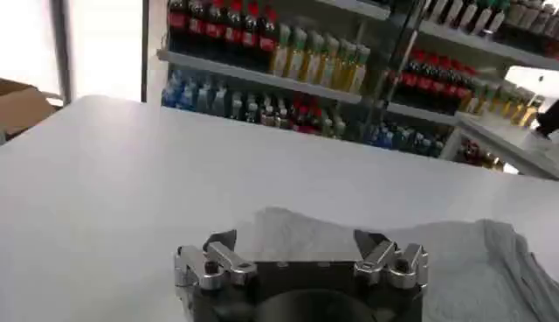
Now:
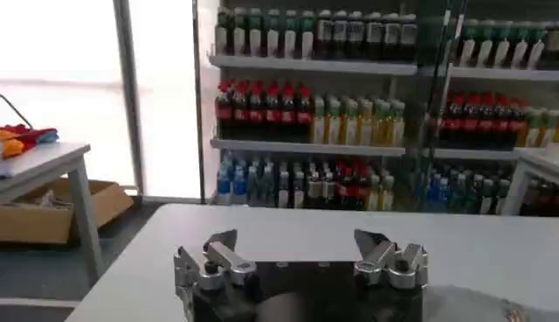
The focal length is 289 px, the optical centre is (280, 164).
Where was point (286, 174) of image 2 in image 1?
[238, 103]
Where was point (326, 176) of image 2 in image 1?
[280, 112]
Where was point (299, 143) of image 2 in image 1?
[257, 72]
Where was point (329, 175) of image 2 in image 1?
[283, 111]
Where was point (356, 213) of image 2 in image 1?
[315, 138]
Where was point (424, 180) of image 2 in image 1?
[373, 131]
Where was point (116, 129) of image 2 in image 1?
[34, 19]
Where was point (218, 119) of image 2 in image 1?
[169, 27]
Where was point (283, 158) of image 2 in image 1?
[237, 88]
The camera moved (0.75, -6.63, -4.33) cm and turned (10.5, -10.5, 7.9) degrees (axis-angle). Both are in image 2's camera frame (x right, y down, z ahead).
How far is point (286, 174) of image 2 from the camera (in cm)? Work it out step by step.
Same point in image 1: (238, 103)
Lens distortion: small
Corrected for the turn = (238, 103) rotated by (-10.5, 10.5, -7.9) degrees = (287, 160)
Disparity in y = 160 - 174 = -14 px
Pixels from centre = 160 - 164 = -4 px
Depth = (focal length * move down - pixels from centre * move ahead) / disparity = (289 * (-6.63) - (-4) * (-4.33)) / (-14) = (-1916.07 - 17.32) / (-14) = -1933.39 / (-14) = 138.1 cm
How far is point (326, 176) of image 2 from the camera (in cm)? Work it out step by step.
Same point in image 1: (280, 112)
Lens distortion: small
Corrected for the turn = (280, 112) rotated by (-10.5, 10.5, -7.9) degrees = (330, 162)
Disparity in y = 162 - 176 = -14 px
Pixels from centre = 162 - 164 = -2 px
Depth = (focal length * move down - pixels from centre * move ahead) / disparity = (289 * (-6.63) - (-2) * (-4.33)) / (-14) = (-1916.07 - 8.66) / (-14) = -1924.73 / (-14) = 137.5 cm
